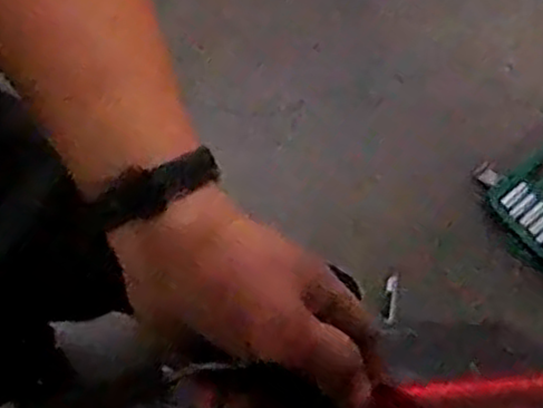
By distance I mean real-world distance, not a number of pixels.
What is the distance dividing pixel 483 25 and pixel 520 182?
0.296 metres

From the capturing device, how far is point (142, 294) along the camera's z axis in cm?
37.5

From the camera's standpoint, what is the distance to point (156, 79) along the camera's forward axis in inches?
13.63

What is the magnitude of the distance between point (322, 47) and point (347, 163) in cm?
20.7

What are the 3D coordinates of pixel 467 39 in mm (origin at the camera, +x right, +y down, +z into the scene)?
(331, -279, 1345)

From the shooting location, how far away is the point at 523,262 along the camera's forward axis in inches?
48.63

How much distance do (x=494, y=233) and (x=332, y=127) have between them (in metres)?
0.308

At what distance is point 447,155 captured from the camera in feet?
4.239

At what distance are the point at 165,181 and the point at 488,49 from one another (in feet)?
3.605

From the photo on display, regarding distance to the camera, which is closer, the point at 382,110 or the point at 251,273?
the point at 251,273

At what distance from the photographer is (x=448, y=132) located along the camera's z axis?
4.264ft

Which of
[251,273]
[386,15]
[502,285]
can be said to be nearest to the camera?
[251,273]

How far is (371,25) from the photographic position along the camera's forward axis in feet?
4.446

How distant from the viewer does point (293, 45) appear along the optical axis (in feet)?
4.445

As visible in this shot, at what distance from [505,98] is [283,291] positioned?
3.410 feet

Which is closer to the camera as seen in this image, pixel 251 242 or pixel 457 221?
pixel 251 242

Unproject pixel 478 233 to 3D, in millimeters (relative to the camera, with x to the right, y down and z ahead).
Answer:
(324, 46, 1258)

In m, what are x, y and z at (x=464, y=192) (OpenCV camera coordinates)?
(0.306, -0.019, 1.275)

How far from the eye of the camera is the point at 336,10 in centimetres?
136.5

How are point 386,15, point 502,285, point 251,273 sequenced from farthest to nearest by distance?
point 386,15
point 502,285
point 251,273

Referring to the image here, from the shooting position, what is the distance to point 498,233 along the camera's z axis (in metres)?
1.251

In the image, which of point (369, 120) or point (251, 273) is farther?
point (369, 120)

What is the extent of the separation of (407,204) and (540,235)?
8.09 inches
